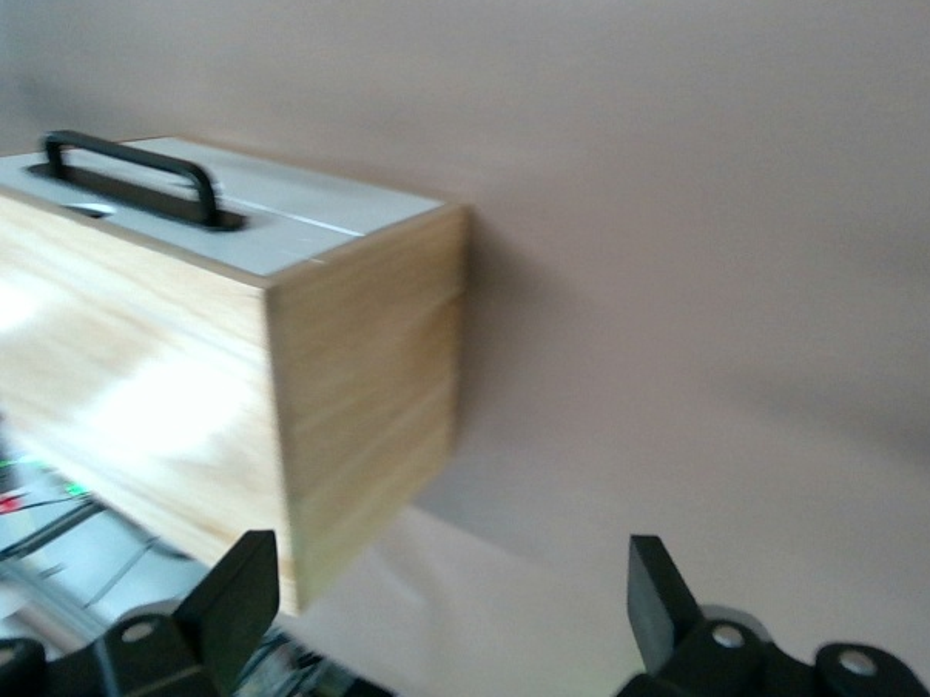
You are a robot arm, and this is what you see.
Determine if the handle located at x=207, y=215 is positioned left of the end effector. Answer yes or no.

yes

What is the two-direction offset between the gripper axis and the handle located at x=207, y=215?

16.9 cm to the left, then 10.6 cm up

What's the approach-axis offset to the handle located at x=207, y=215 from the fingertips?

around 22.3 cm

